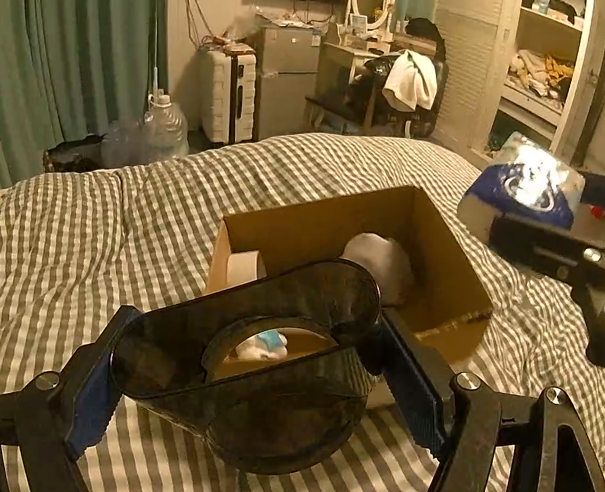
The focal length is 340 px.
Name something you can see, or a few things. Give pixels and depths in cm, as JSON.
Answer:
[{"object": "white roll", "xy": [243, 266], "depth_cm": 34.0}, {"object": "open cardboard box", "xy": [449, 263], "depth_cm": 30.4}, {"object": "grey checked bedcover", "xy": [47, 257], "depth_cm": 37.1}, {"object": "dark smoky translucent plastic cup", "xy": [254, 386], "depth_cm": 7.7}, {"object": "bed stand green curtains", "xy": [19, 23], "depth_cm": 116.3}]

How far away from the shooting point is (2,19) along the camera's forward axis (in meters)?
0.89

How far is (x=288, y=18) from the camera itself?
199.2 cm

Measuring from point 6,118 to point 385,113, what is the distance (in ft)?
6.23

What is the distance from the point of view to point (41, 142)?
1.66 meters

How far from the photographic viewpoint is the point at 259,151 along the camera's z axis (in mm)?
631

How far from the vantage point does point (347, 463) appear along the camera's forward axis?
242mm

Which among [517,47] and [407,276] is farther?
[517,47]

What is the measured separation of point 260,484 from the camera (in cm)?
24.1

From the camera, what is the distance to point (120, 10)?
1598 mm

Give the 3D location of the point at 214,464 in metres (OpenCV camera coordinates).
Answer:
(-0.069, 0.191, 0.249)

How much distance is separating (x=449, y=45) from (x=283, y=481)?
10.622ft

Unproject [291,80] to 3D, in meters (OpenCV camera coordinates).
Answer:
(-0.048, -1.063, 2.038)

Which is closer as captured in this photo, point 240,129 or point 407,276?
point 407,276

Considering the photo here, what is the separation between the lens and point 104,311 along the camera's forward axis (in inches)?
13.66

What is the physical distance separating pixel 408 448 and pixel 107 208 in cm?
53.4

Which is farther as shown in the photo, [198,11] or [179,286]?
[198,11]

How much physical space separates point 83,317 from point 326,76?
2347 mm
